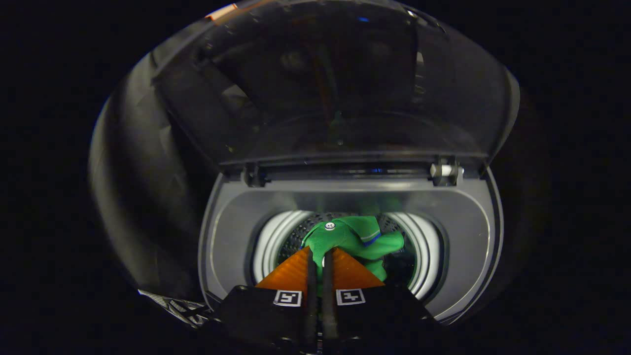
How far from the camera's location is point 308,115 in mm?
144
